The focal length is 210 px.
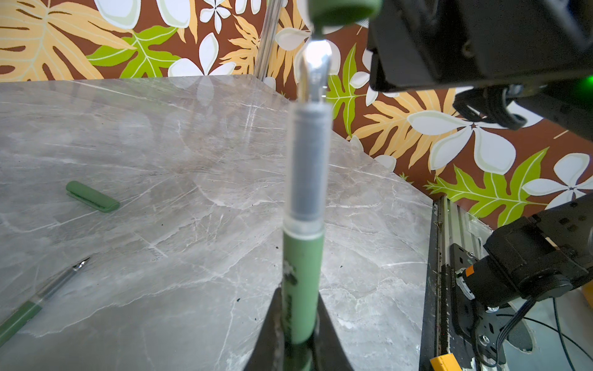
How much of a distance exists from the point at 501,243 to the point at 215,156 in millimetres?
482

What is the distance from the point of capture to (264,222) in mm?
322

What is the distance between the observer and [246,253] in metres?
0.277

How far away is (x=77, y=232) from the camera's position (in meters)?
0.224

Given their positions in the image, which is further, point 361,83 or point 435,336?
point 361,83

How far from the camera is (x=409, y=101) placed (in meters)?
0.575

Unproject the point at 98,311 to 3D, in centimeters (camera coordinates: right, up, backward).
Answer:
(-17.9, -10.9, -18.8)

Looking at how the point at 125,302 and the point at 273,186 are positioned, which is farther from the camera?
the point at 273,186

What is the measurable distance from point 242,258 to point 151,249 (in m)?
0.104

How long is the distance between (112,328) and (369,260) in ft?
1.077

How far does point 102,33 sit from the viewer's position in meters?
0.392

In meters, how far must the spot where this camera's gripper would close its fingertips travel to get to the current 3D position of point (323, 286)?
0.210

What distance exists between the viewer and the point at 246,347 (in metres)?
0.209

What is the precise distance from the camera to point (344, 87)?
65.3 cm

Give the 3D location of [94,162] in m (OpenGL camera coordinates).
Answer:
(-0.278, 0.026, -0.289)

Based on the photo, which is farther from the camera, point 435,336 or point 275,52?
point 275,52

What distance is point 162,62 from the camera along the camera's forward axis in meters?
0.501

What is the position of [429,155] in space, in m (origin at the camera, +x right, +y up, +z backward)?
(0.383, 0.075, -0.595)

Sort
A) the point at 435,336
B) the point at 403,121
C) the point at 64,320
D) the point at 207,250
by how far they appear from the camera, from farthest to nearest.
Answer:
1. the point at 403,121
2. the point at 435,336
3. the point at 207,250
4. the point at 64,320

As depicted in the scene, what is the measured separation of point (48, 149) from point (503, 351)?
2.252 feet

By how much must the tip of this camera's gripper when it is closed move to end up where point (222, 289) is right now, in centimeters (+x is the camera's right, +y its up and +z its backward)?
(-8.2, -6.2, -14.2)

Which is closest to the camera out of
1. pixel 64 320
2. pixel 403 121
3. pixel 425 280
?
pixel 64 320

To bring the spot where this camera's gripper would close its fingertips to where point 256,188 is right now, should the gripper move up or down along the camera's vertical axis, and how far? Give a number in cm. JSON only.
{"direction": "up", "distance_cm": 4.2}

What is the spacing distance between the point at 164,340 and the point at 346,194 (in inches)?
14.35

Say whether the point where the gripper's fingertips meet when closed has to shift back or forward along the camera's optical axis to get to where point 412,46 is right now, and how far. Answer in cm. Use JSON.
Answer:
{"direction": "back", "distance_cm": 2.6}

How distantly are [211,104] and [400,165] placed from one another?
0.564 m

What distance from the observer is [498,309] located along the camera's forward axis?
13.58 inches
